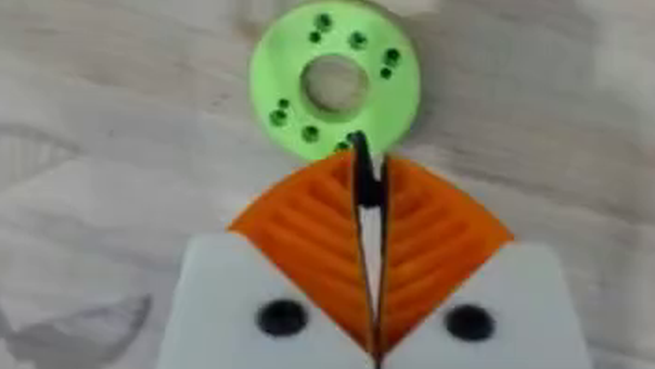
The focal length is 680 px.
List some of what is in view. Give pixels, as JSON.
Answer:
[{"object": "screw", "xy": [360, 167]}]

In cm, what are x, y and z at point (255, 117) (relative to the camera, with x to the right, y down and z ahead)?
(-4.0, -3.8, 38.1)

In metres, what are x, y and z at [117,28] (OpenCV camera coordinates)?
(-0.113, -0.085, 0.369)

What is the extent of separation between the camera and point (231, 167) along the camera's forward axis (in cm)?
39.6

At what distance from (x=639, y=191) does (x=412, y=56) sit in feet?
0.502

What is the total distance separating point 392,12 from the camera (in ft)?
1.137

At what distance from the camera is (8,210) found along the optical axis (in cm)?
42.7

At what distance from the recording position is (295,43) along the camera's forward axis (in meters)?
0.340

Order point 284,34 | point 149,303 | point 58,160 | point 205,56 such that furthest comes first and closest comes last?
point 149,303 → point 58,160 → point 205,56 → point 284,34

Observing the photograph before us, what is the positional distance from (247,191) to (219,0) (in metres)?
0.112

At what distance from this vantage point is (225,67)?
0.371 m

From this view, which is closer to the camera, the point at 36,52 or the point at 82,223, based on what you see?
the point at 36,52

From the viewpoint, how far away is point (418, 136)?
375mm

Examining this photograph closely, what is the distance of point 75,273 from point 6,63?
0.137 metres

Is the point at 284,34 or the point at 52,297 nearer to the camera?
the point at 284,34

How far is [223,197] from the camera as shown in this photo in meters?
0.405

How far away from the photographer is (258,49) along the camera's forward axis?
345mm

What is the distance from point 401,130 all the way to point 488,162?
59 millimetres
